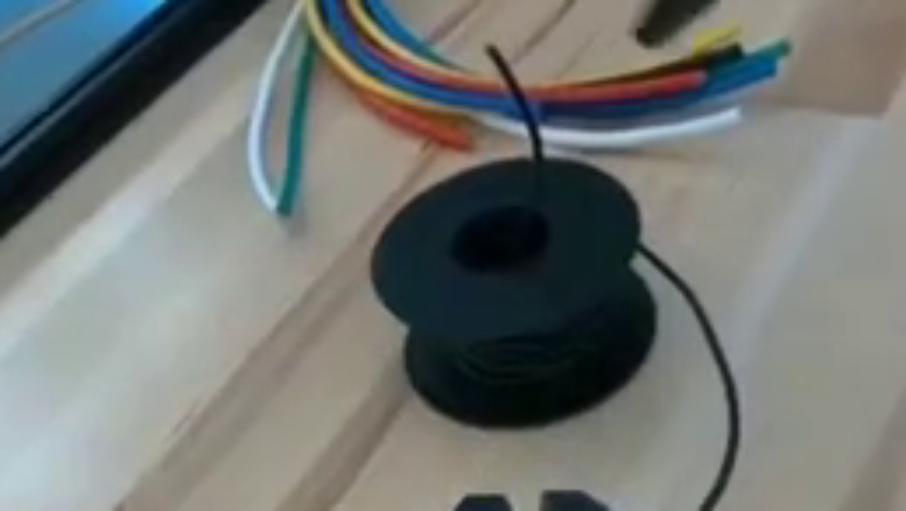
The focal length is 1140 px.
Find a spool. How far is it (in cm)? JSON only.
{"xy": [512, 292], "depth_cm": 26.8}
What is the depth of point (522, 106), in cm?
36.5
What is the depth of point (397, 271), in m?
0.284
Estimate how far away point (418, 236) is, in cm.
29.1
